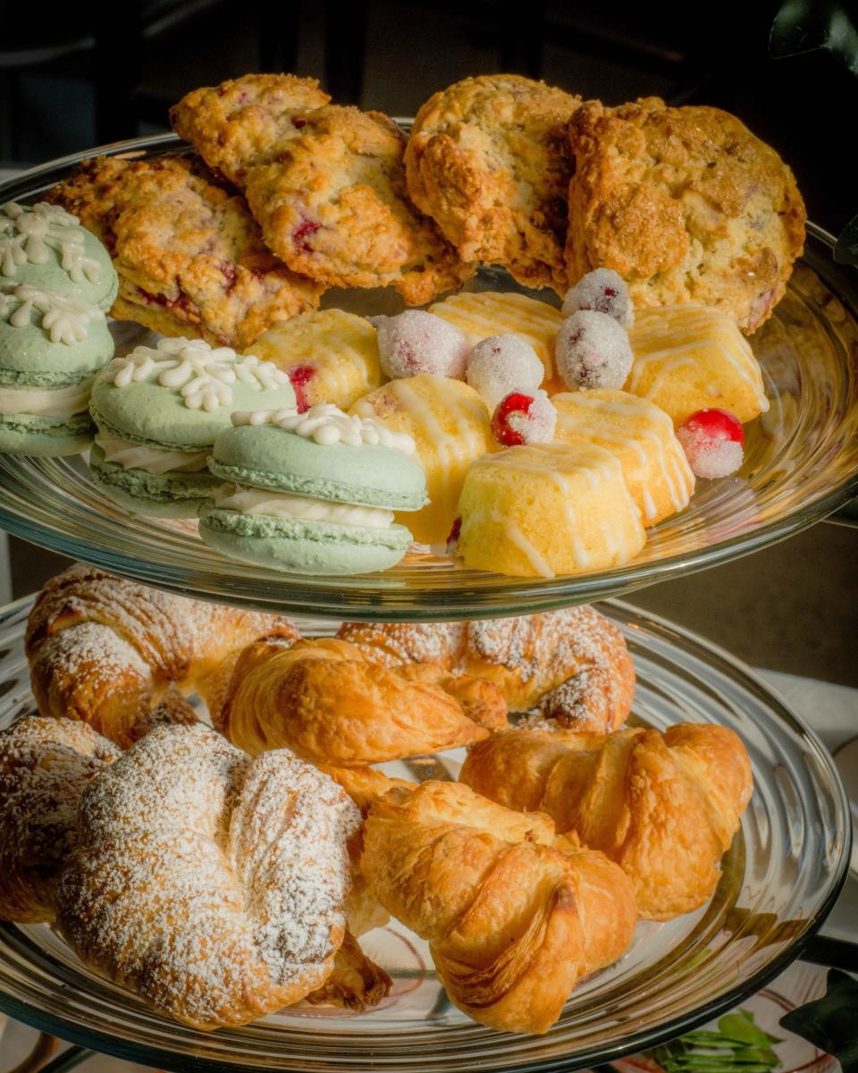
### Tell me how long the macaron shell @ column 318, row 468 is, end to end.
4.4 centimeters

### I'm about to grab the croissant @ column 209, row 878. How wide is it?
7.0 centimeters

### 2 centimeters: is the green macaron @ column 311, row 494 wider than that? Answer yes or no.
yes

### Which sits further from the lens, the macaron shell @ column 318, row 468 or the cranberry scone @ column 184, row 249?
the cranberry scone

